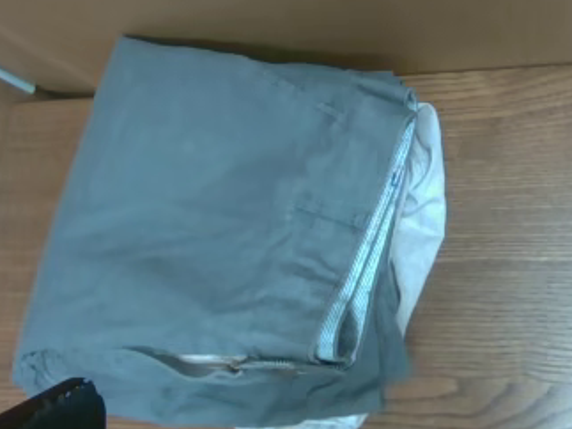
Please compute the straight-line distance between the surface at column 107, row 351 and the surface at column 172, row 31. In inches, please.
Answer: 9.4 in
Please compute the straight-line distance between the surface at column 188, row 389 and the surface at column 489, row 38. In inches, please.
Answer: 13.0 in
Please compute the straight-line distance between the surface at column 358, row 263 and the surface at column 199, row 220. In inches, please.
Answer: 4.5 in
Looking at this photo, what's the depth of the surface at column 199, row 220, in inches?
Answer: 16.0 in
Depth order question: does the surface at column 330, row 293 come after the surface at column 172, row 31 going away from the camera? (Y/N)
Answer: N
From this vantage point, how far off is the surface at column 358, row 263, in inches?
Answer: 14.4 in
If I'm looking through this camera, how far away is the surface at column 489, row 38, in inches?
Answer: 16.3 in
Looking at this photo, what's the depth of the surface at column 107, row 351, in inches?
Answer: 15.5 in
